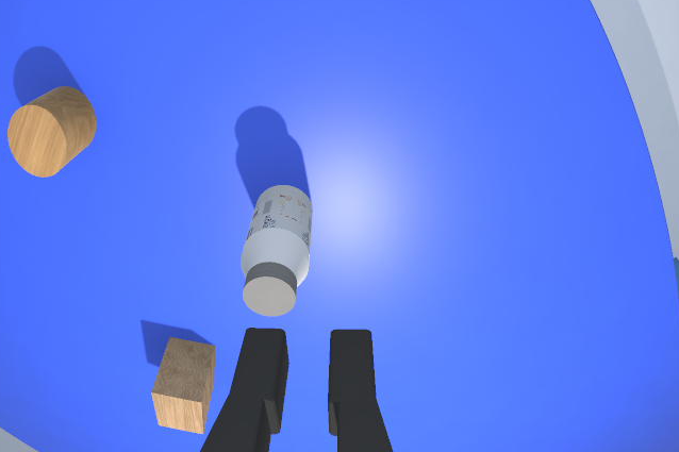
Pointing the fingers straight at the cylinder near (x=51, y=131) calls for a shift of 17.7 centimetres to the left and 3.8 centimetres up.
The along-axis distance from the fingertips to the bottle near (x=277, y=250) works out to 11.7 centimetres.
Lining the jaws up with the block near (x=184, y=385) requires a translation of 13.6 centimetres to the left and 19.8 centimetres down.
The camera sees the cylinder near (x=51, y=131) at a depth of 21.4 centimetres.
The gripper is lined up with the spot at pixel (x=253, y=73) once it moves 4.8 centimetres to the left and 5.3 centimetres up.
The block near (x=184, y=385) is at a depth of 34.4 centimetres.
